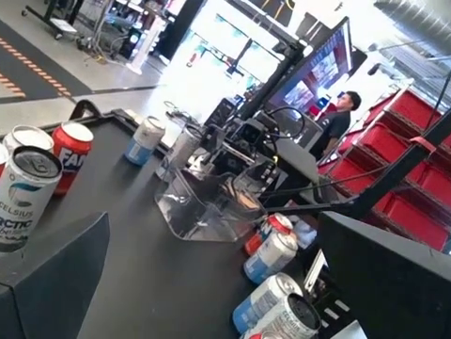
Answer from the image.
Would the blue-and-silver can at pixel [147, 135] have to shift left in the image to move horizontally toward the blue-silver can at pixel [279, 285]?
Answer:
no
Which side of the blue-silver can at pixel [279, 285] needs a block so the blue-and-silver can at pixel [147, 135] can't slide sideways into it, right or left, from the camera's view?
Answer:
left
